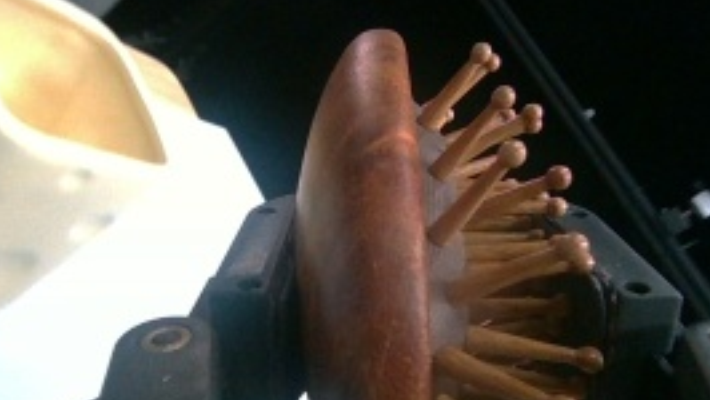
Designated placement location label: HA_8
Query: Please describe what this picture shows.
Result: The picture shows a brown wooden hairbrush with round-tipped wooden bristles between dark gripper parts, with a pale, cream-coloured object at the upper left and a dark background.
Query: Say the depth of the hairbrush at x=372, y=305. Answer in centimetres. Round it.
Result: 7 cm
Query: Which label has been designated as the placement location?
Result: The designated placement location is HA_8.
Query: Okay, point x=318, y=49 versus point x=193, y=198: which one's closer to the camera?
Result: Point x=193, y=198
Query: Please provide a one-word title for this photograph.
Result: Hairbrush
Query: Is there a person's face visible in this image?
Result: No, there is no person's face visible in the image.
Query: What's the distance to point x=73, y=358 from the camera position (centimetres)? Round it.
Result: 27 cm
